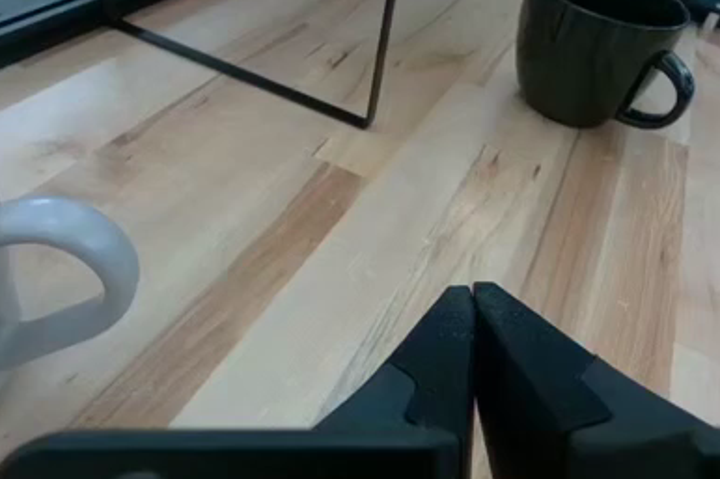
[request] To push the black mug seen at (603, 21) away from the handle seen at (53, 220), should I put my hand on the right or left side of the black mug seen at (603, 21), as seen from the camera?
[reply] left
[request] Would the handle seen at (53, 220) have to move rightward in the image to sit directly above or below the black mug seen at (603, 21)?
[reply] yes
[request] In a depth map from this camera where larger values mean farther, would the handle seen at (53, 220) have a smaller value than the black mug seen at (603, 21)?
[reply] yes
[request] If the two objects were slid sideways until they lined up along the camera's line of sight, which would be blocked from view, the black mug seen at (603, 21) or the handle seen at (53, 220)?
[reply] the black mug
